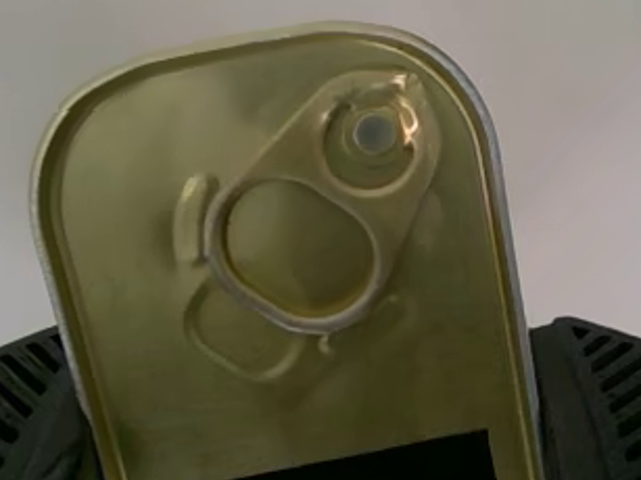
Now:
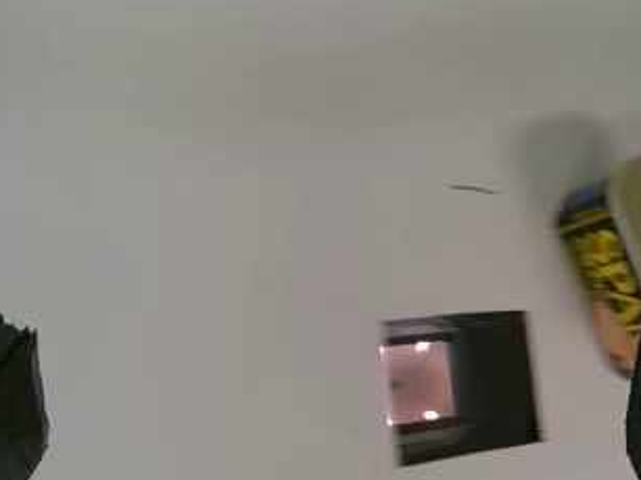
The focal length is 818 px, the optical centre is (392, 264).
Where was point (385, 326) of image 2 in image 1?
hidden
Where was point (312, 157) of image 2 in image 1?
out of view
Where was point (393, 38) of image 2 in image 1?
out of view
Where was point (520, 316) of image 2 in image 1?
hidden
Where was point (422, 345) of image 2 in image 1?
hidden
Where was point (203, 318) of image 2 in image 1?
out of view
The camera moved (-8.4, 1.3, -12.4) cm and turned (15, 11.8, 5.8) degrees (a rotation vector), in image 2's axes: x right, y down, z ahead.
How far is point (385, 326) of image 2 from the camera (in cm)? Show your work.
In image 1: hidden, so can't triangulate
Estimated depth ≈ 34.6 cm
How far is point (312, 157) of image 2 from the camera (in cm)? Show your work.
In image 1: out of view, so can't triangulate
Estimated depth ≈ 34.5 cm
